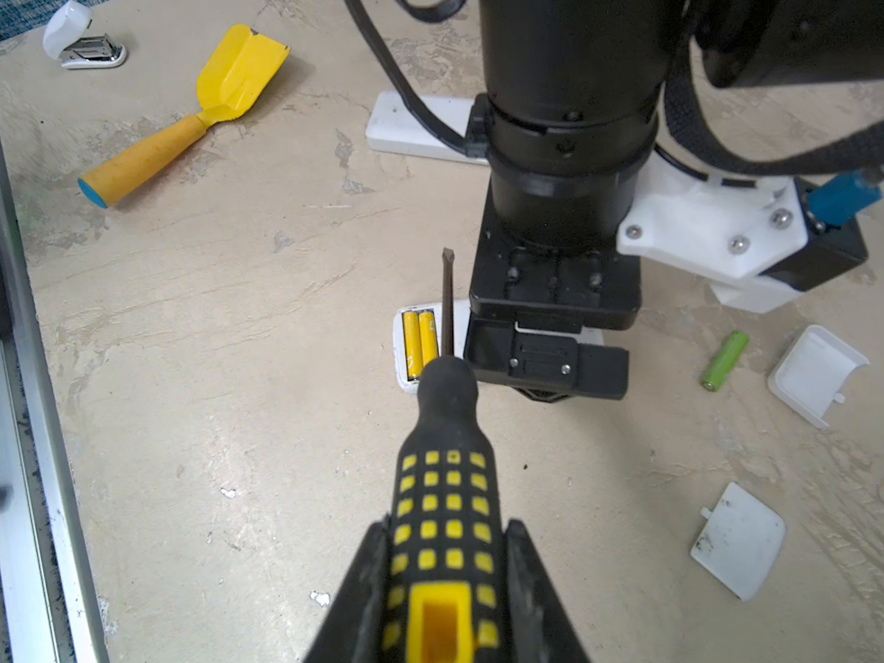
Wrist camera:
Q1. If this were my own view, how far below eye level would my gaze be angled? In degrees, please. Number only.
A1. 68

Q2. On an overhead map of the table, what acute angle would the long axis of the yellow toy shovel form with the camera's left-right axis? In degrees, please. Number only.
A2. 59

